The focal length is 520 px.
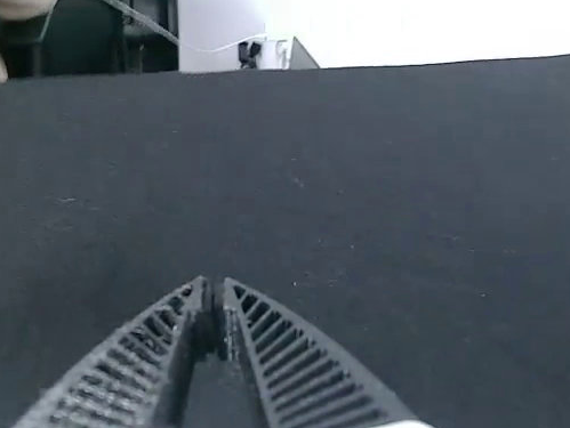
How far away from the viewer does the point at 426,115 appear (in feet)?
1.266

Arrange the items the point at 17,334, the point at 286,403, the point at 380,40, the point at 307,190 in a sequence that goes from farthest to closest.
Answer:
1. the point at 380,40
2. the point at 307,190
3. the point at 17,334
4. the point at 286,403

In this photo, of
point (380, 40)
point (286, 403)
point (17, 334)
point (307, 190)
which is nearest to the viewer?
point (286, 403)

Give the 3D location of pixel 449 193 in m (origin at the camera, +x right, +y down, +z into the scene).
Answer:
(0.100, -0.013, 0.325)

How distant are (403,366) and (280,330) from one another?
13.7 centimetres

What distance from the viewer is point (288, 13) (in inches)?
52.48

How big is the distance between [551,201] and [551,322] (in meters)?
0.097

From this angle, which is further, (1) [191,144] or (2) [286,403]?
(1) [191,144]

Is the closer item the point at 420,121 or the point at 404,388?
the point at 404,388

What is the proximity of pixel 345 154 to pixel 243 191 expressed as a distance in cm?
7.8

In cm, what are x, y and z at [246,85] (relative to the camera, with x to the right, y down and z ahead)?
(-2.9, -9.8, 39.1)

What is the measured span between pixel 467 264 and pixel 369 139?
11.3 centimetres

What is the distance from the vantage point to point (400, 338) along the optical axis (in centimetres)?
24.3

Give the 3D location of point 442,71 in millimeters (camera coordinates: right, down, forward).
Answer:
(129, -118, 438)

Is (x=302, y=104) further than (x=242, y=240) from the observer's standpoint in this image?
Yes

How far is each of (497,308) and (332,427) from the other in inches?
7.90

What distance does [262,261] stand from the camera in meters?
0.266

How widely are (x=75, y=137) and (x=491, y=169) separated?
26.8 cm

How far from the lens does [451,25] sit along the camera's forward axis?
1.065 m

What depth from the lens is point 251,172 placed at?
31.6 cm

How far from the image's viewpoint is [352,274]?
26.7 cm

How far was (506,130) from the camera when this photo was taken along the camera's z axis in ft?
1.255

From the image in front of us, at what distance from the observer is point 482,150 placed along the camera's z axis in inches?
14.21
